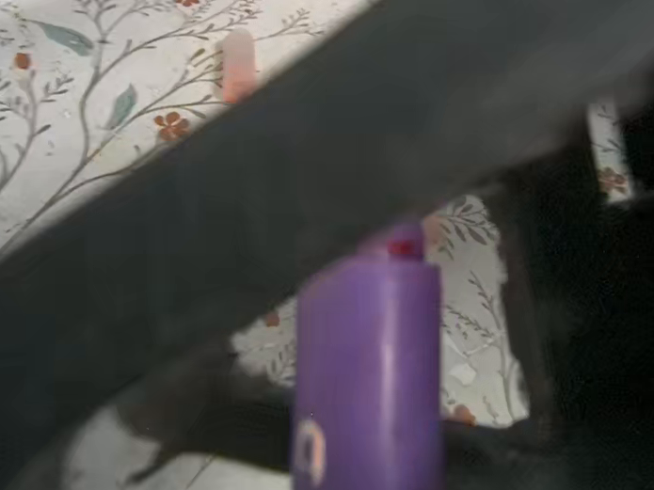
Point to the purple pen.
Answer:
(367, 403)

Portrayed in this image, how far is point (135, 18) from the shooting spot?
0.310m

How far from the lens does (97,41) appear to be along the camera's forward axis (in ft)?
0.964

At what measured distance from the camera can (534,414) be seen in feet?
0.324

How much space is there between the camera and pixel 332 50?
0.033 m

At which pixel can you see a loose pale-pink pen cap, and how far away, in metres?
(235, 67), 0.302 metres

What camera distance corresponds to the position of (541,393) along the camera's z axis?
0.097 metres

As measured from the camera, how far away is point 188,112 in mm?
286

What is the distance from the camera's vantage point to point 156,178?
34mm
